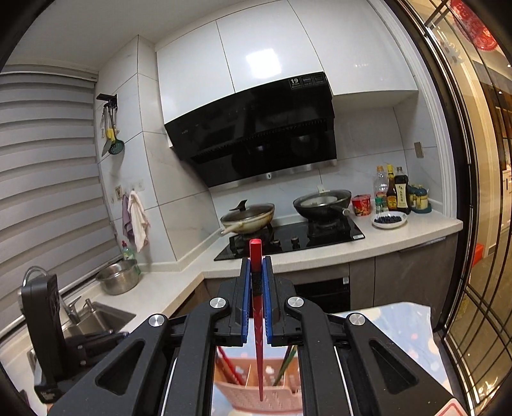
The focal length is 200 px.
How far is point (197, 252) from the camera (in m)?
1.134
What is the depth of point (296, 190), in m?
1.305
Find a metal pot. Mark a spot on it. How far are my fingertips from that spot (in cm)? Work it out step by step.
Where the fingertips would meet: at (258, 269), depth ≈ 12.9 cm
Metal pot: at (244, 220), depth ≈ 102.2 cm
Forward = object depth − fingertip depth = 102.2 − 12.9 = 89.3 cm
Right of the fingertips ≈ -6.8 cm
Down from the fingertips ≈ -1.0 cm
Distance = √(forward² + right² + down²) = √(89.3² + (-6.8)² + (-1.0)²) = 89.6 cm
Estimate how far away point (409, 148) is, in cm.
96.9
